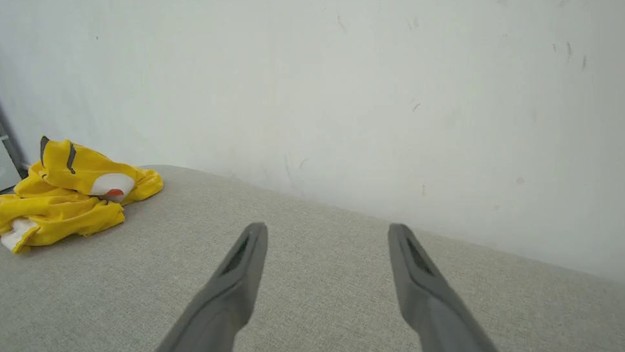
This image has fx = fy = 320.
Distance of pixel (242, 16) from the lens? 0.537 m or so.
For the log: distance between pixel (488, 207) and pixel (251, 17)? About 0.468 m, straight-line.
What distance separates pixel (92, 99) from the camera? Looks like 0.916 m.
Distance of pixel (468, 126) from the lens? Pixel (468, 126) sits about 0.415 m away.
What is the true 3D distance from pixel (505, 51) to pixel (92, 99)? I'd say 1.005 m.
